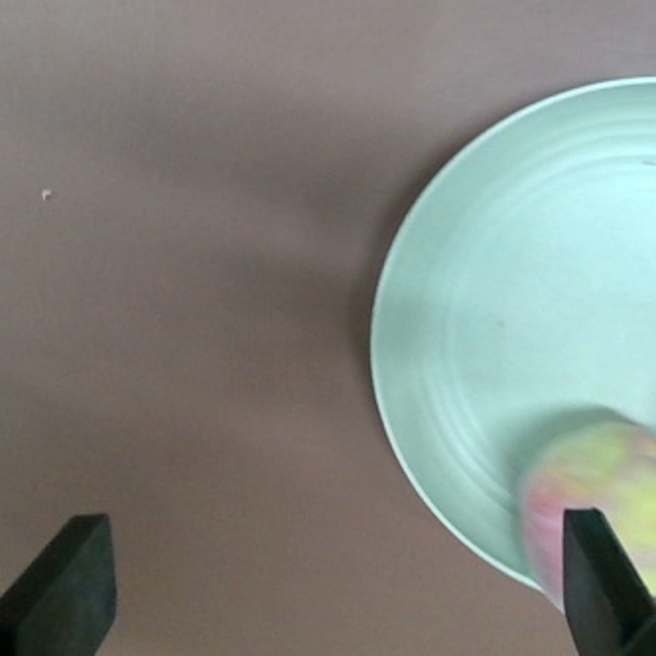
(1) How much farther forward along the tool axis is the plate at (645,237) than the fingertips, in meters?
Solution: 0.162 meters
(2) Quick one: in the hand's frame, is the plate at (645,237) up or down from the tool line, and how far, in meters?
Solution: up by 0.046 meters
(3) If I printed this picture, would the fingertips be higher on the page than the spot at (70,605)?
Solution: yes
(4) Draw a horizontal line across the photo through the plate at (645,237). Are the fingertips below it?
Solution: yes
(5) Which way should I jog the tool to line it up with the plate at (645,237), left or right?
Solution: right
